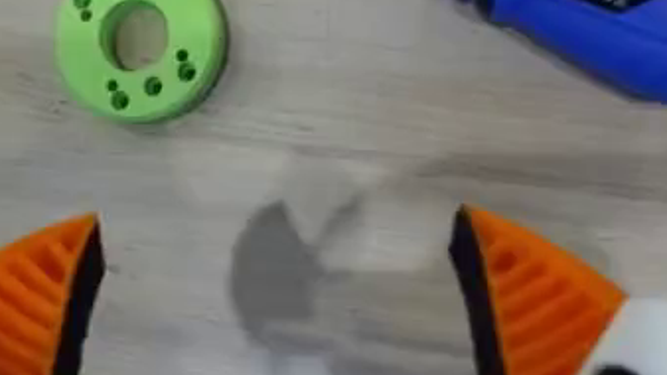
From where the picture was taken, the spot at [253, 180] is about 38 cm away.
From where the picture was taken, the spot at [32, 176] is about 39 cm away.
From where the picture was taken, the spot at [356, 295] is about 37 cm away.
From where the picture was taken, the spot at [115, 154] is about 38 cm away.
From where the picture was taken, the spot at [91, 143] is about 39 cm away.
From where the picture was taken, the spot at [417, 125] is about 37 cm away.
